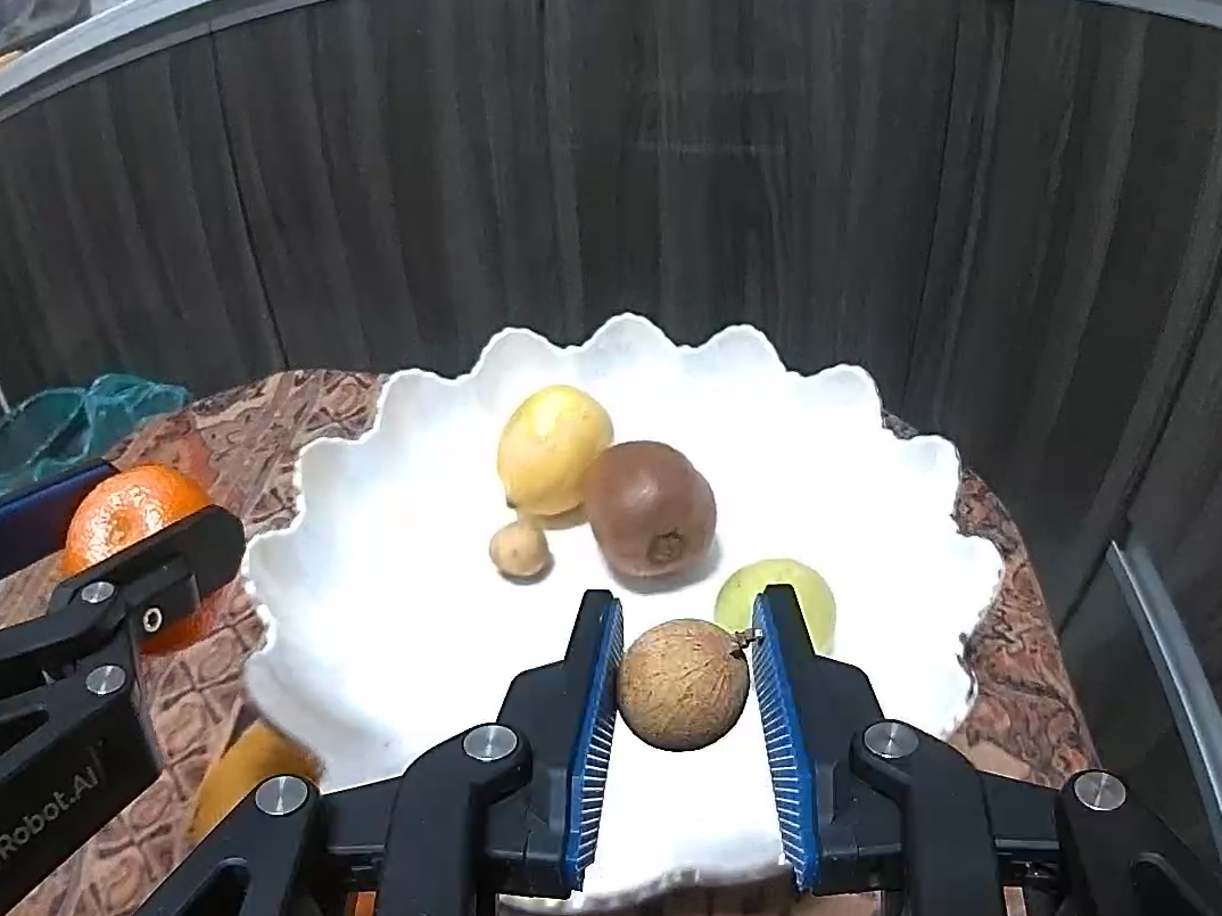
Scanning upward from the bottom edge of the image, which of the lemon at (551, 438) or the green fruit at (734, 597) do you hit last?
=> The lemon.
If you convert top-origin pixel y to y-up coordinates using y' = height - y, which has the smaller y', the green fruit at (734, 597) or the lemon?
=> The green fruit.
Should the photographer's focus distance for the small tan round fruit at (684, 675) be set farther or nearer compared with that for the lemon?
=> Nearer.
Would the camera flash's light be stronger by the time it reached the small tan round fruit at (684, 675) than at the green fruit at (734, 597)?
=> Yes.
